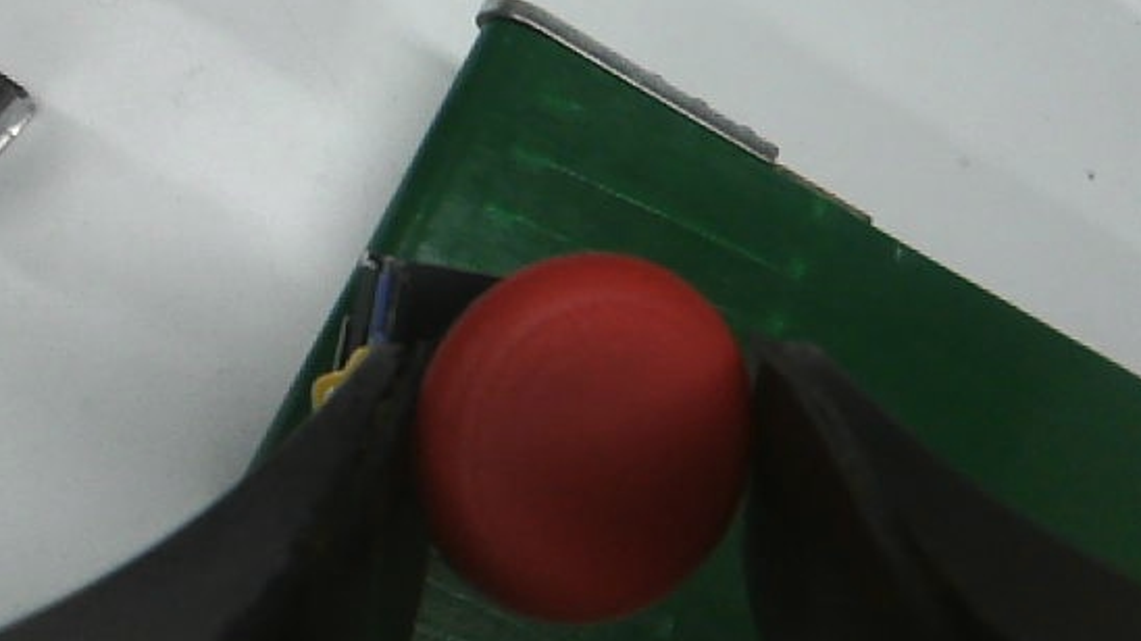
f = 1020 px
- Planning a pinch grasp: is the red button near (586, 406) narrower than the 24 millimetres finger gap? Yes or no?
- No.
